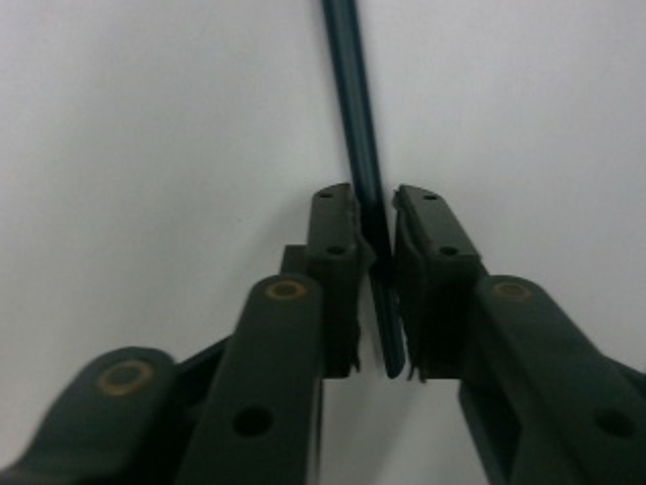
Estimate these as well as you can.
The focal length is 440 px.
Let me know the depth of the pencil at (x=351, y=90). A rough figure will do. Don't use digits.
ten centimetres
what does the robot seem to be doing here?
Grasping a thin rod-like object
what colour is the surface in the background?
White or light grey
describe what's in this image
A dark two-fingered gripper has its jaws on either side of a thin, dark, pencil-like stick over a plain pale surface.
